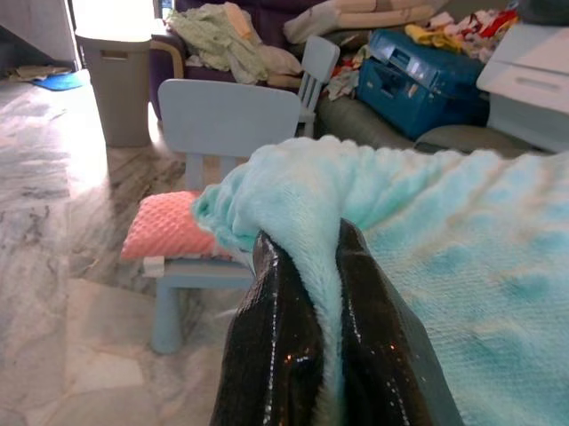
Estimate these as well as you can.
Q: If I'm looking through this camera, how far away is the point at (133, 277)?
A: About 118.5 cm
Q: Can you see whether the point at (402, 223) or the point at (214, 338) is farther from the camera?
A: The point at (214, 338)
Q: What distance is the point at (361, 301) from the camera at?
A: About 6.3 cm
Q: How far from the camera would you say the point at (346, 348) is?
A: About 6.0 cm
